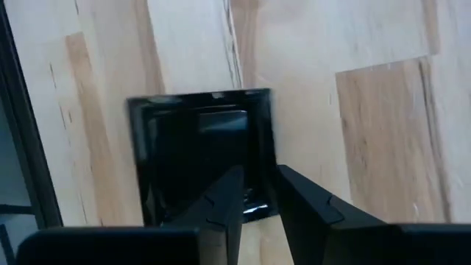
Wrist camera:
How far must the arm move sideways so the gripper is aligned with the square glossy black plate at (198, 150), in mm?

left 30

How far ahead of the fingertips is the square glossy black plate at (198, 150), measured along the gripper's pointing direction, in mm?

7

